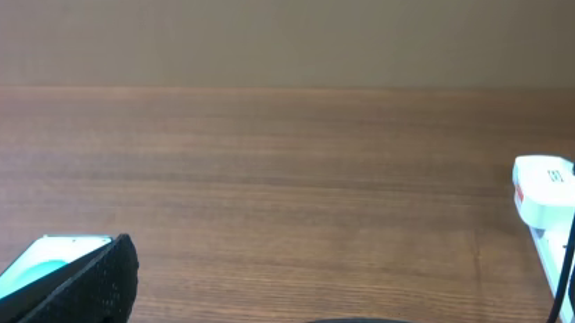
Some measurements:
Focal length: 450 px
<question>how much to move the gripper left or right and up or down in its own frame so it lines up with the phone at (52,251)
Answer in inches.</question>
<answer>left: 9.4 inches / down: 7.2 inches</answer>
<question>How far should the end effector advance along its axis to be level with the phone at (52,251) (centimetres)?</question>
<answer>approx. 19.5 centimetres</answer>
